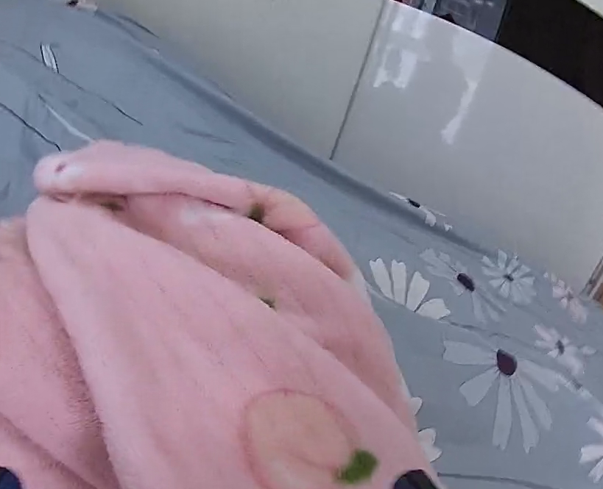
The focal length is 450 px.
measured depth of point column 84, row 412 ... 4.4 inches
depth at point column 250, row 487 ... 4.2 inches
camera depth of point column 76, row 393 ... 4.5 inches
